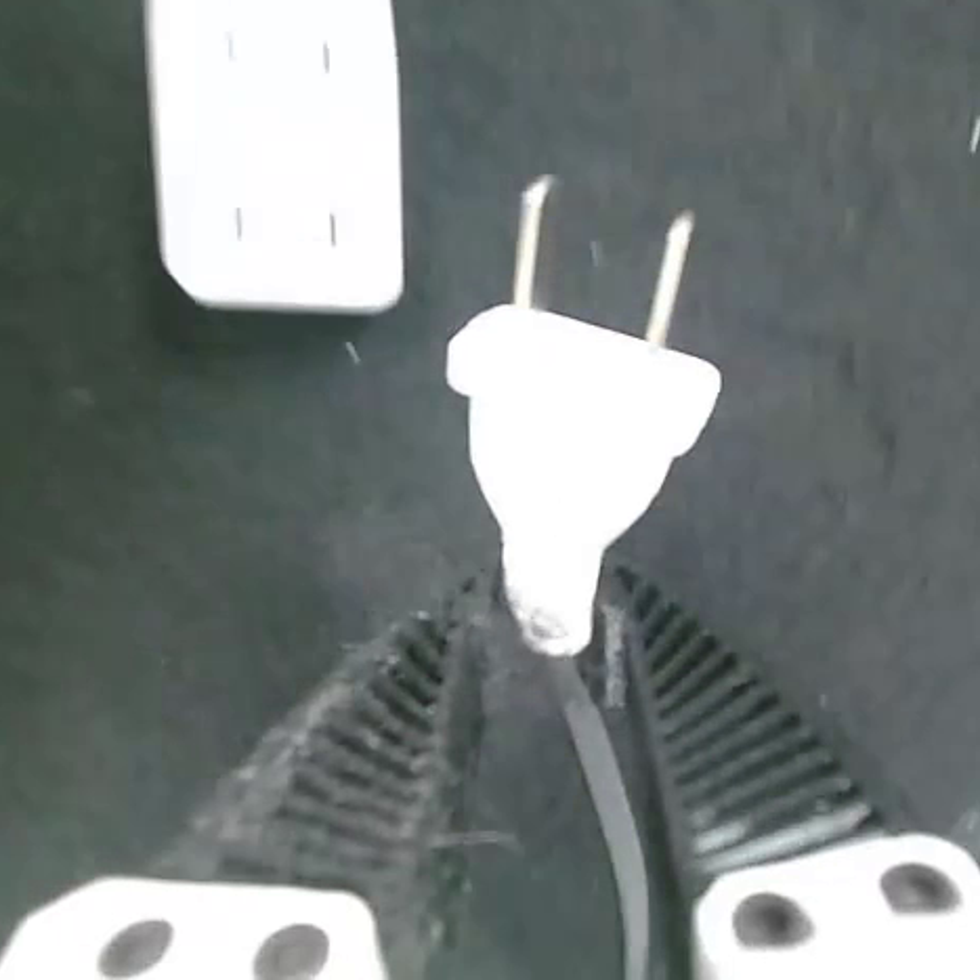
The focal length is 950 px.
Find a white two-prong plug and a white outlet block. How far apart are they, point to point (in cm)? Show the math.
White two-prong plug: at (582, 412), depth ≈ 11.2 cm
White outlet block: at (275, 66), depth ≈ 12.4 cm
Gap in the image plane ≈ 6.1 cm
Depth gap = 12.4 - 11.2 = 1.2 cm
Straight-line distance = sqrt(gap in the image plane^2 + depth gap^2) = sqrt(6.1^2 + 1.2^2) = 6.2 cm
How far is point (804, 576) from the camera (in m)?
0.187
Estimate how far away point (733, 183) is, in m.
0.169
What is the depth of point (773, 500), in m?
0.182
